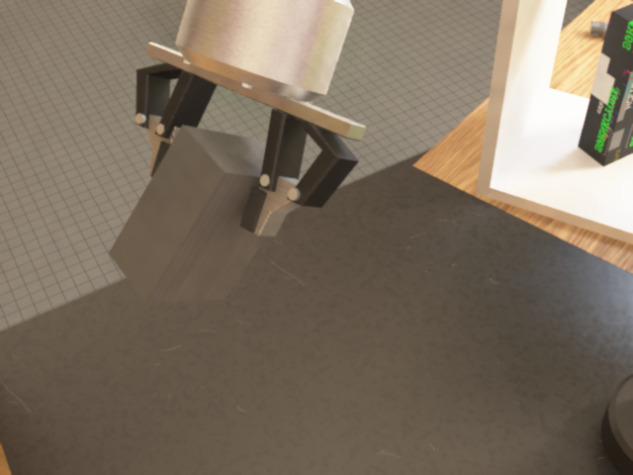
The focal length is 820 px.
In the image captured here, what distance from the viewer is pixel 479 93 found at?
6.885ft

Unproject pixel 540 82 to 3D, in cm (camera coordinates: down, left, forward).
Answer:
(-16.7, -24.1, 88.2)

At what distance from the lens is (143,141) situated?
6.611 ft

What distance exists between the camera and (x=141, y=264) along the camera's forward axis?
332 millimetres

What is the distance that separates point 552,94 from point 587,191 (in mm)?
161

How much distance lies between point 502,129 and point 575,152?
117 millimetres

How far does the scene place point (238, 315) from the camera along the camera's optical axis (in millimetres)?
744

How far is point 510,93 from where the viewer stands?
0.767 metres

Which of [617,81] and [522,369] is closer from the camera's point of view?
[522,369]

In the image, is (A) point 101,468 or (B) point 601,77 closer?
(A) point 101,468

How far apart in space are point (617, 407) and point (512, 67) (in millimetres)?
308

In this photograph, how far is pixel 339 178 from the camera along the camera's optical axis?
1.004 ft

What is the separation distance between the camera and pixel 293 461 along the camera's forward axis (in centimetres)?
64.1

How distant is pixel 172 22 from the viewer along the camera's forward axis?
2.388 m

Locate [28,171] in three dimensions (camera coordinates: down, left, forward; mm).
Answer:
(-156, 686, 1951)

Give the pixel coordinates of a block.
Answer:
[193, 219]

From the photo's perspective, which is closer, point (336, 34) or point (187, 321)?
point (336, 34)

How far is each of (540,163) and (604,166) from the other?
0.212 ft
